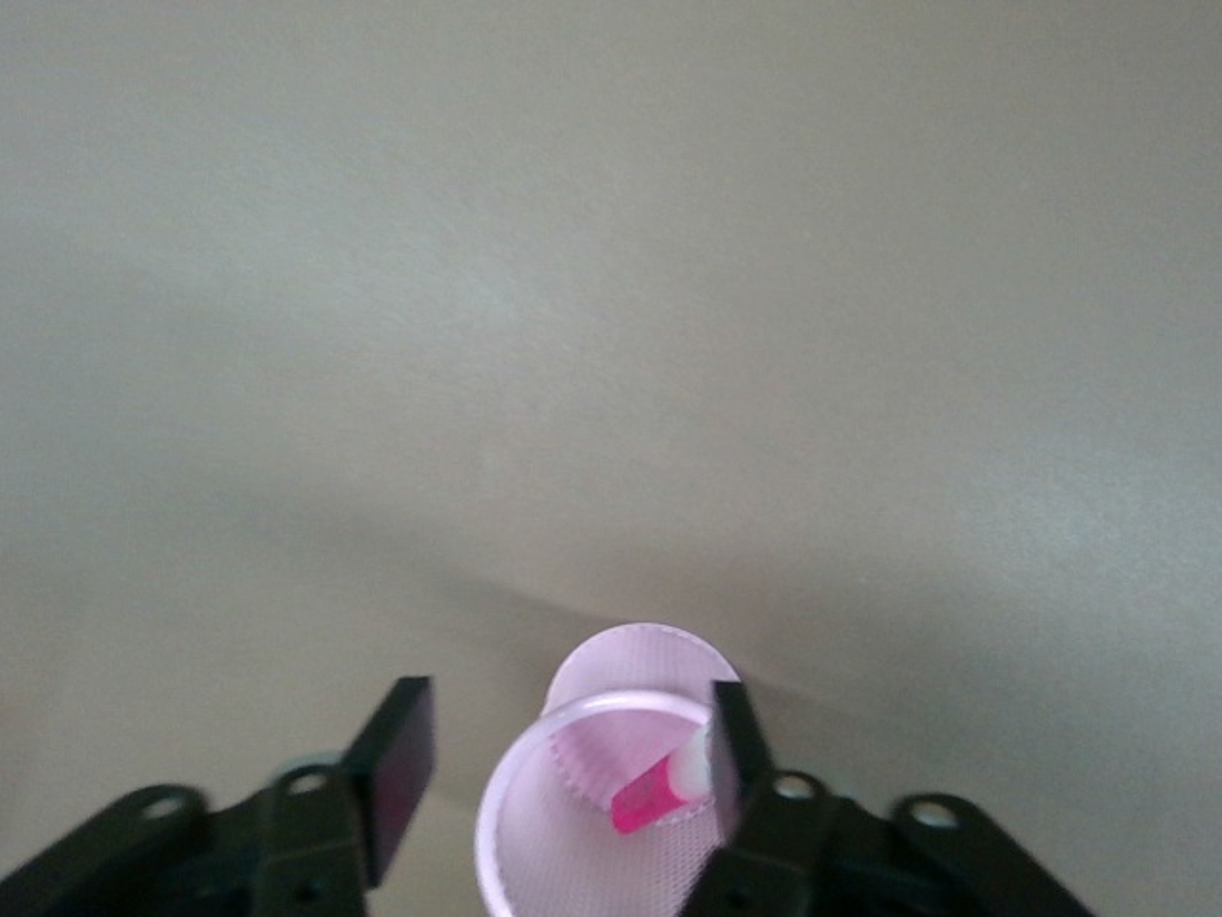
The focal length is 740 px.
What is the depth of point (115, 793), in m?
0.311
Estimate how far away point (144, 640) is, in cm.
30.8
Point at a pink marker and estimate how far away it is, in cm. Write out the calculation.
Pixel: (676, 782)
Endpoints: (653, 767), (682, 804)
Span in pixels = sqrt((682 - 653)^2 + (804 - 767)^2) = 47 px
Physical span: about 1.4 cm
Distance = focal length * physical span / span in pixels = 740 * 1.4 / 47 = 22.0 cm
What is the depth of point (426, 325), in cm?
29.6
